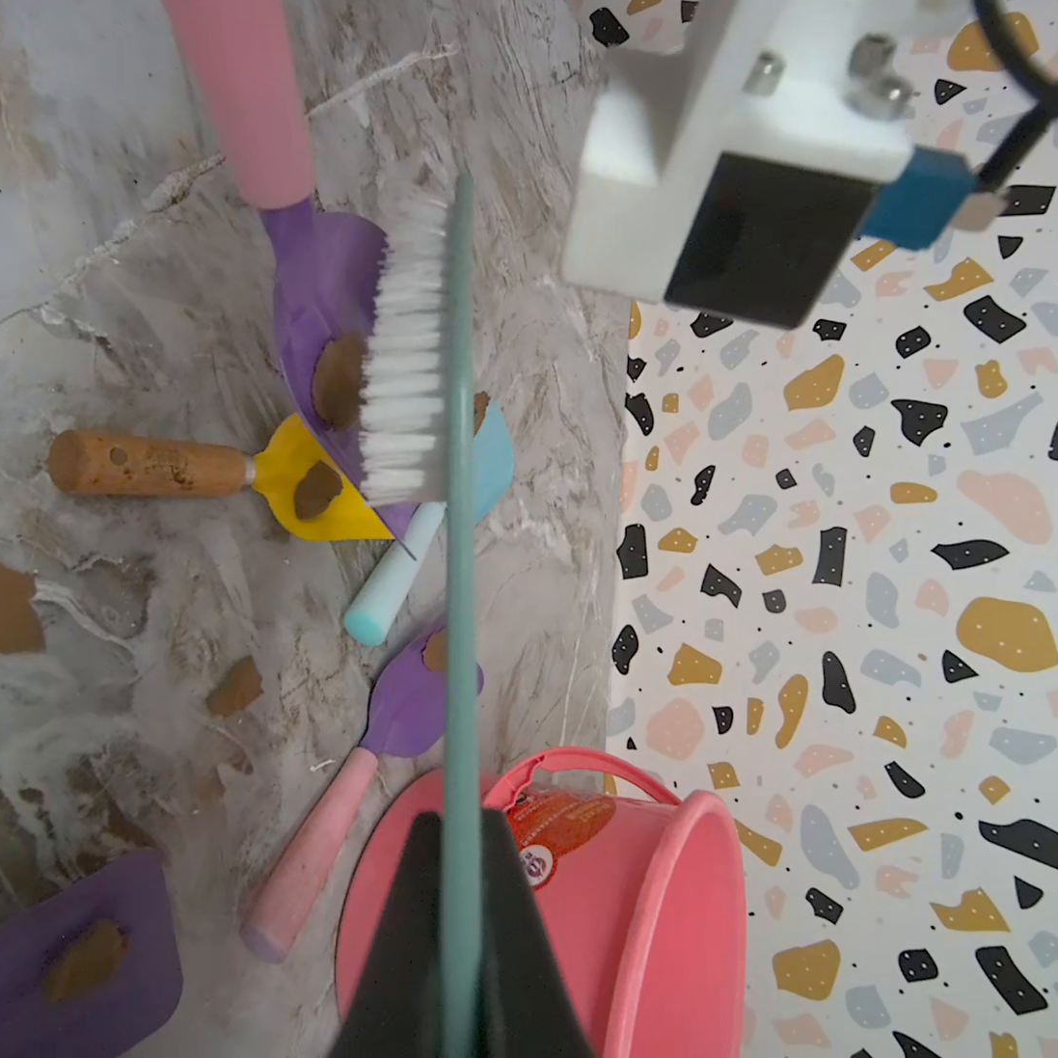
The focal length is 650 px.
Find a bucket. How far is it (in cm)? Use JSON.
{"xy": [631, 867], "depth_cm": 30.6}
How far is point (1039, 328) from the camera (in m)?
0.55
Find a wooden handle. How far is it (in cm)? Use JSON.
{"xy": [97, 461], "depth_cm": 23.7}
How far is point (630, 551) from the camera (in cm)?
73.2
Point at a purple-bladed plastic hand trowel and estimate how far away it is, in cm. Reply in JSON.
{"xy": [406, 730], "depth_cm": 40.8}
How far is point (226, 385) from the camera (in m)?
0.32
